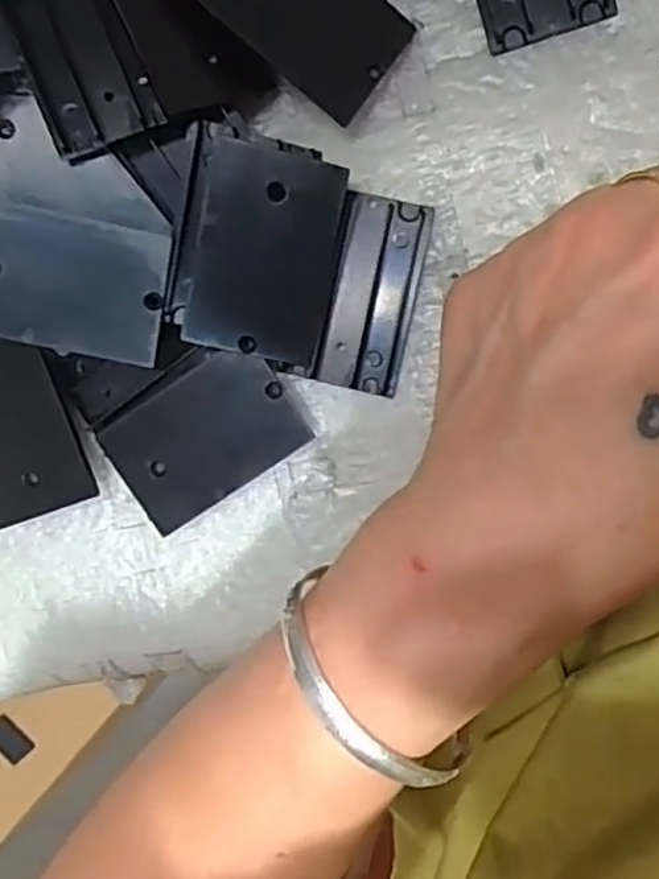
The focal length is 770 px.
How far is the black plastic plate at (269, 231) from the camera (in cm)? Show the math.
Endpoints: (283, 145), (235, 352)
True span: about 5.9 cm
Span in pixels = sqrt((283 - 235)^2 + (352 - 145)^2) = 212 px
Depth = focal length * true span / span in pixels = 770 * 5.9 / 212 = 21.4 cm
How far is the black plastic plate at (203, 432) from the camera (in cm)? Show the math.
Endpoints: (125, 483), (280, 379)
True span: about 5.5 cm
Span in pixels = sqrt((280 - 125)^2 + (483 - 379)^2) = 187 px
Depth = focal length * true span / span in pixels = 770 * 5.5 / 187 = 22.6 cm
